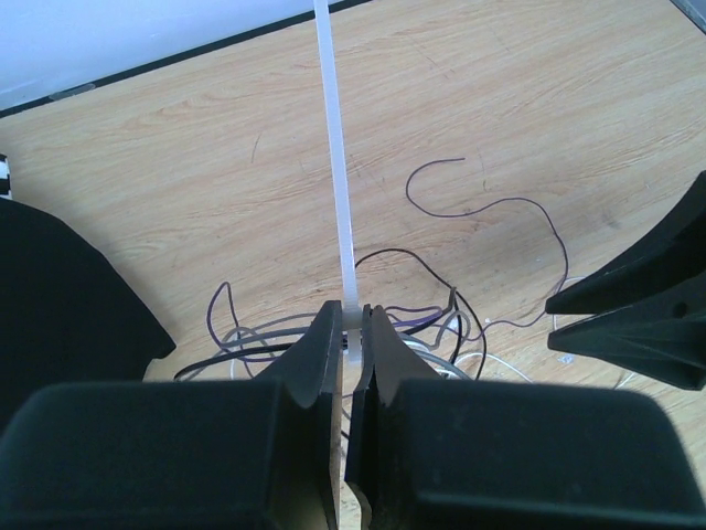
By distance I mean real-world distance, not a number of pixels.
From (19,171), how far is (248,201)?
10.64 inches

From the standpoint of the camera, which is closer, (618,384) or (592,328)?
(592,328)

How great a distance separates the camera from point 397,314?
44.5 cm

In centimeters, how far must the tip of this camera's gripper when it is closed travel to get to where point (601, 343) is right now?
19.1

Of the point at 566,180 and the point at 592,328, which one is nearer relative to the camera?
the point at 592,328

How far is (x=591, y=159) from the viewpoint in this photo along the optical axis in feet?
1.69

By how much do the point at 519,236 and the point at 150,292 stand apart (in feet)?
1.31

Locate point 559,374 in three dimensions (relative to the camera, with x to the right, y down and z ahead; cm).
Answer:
(20.5, 10.7, 42.5)

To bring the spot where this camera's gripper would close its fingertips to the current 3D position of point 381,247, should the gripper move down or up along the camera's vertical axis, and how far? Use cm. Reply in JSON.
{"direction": "up", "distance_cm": 3.8}

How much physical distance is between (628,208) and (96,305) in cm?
57.4

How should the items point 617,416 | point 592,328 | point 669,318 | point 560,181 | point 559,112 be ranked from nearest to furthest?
point 617,416, point 669,318, point 592,328, point 560,181, point 559,112

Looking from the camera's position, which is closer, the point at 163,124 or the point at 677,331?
the point at 677,331

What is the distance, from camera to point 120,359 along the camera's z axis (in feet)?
1.30

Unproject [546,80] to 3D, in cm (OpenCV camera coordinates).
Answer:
(25.3, -24.3, 55.9)

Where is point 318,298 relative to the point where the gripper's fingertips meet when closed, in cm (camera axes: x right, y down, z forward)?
(-3.0, 1.5, 29.9)

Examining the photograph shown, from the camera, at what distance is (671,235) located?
23.4cm

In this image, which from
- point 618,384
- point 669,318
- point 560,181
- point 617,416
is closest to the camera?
point 617,416

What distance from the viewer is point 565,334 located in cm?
27.0

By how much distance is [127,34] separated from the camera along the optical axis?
1.770ft

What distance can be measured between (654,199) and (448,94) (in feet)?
0.90

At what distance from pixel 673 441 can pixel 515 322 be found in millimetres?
438

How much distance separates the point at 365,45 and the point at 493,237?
0.31m

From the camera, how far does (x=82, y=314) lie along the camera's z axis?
0.40 metres

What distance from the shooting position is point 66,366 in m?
0.38

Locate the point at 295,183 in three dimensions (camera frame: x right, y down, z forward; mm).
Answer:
(-67, -95, 497)

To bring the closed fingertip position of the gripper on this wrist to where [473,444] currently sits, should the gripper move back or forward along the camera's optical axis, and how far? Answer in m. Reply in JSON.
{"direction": "back", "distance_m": 0.117}

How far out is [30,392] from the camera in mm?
34
